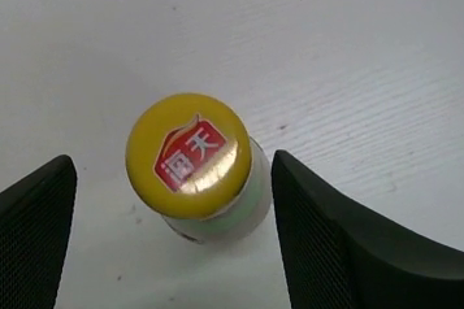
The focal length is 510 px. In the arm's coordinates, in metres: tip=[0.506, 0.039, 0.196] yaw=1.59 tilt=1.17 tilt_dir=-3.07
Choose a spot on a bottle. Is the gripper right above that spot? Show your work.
Bottle: pixel (196, 166)
Going straight down, the gripper lands at: (172, 165)
Offset right in the picture ≈ 0.010 m
Offset up in the picture ≈ -0.003 m
Picture right, in the arm's axes = (cos(yaw), sin(yaw)) = (cos(1.59), sin(1.59)) = (-0.019, 1.000)
Picture up, in the arm's axes = (-sin(yaw), cos(yaw)) = (-1.000, -0.019)
Move = offset right · picture right + offset up · picture up = 0.010 · (-0.019, 1.000) + (-0.003) · (-1.000, -0.019) = (0.003, 0.010) m
New position = tip + move = (0.506, 0.039) + (0.003, 0.010) = (0.509, 0.049) m
Length of the move = √(0.003² + 0.010²) = 0.010 m
Lined up (within 0.02 m)? 0.010 < 0.02, so yes
